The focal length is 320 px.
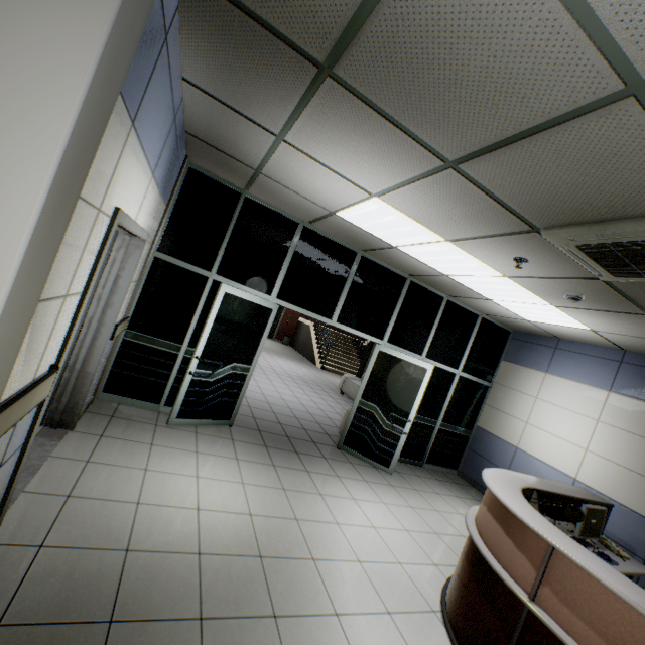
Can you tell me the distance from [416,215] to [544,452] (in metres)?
5.04

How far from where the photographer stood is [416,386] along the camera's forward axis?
17.8 feet

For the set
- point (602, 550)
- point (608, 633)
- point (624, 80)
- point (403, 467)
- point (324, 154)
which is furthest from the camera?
point (403, 467)

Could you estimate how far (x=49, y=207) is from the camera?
1.15m

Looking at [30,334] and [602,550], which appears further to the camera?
[602,550]

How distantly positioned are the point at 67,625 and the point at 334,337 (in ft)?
50.3

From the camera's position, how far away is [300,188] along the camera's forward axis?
11.9 ft

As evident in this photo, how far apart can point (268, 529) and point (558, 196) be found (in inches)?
139

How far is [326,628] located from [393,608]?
0.72 m

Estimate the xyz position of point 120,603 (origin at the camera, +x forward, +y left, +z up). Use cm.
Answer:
(191, 119, -166)

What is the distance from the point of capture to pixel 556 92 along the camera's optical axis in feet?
4.63

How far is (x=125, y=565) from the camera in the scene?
7.02 feet

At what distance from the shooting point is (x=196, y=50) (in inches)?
80.4

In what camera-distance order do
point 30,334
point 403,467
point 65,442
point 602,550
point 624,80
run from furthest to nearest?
point 403,467 → point 602,550 → point 65,442 → point 30,334 → point 624,80

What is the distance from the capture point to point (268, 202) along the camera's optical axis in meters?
4.59

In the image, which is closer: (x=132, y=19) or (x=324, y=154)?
(x=132, y=19)

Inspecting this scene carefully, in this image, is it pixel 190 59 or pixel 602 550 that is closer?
pixel 190 59

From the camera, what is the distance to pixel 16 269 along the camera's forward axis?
3.61ft

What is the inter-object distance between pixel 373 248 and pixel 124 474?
4079 mm

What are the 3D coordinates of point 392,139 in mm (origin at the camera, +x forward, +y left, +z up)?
(2160, -469, 1225)

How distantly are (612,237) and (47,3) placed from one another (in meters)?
3.11

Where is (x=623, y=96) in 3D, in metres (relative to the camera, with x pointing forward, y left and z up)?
(1.33, -1.24, 0.94)

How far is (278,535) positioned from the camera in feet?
9.75
